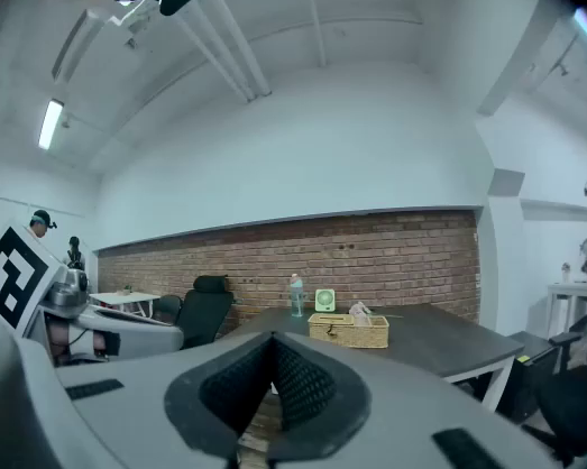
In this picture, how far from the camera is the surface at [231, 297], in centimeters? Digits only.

116.1

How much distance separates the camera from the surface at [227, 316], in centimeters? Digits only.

132.6

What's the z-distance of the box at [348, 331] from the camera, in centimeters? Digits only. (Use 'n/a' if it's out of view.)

56.7

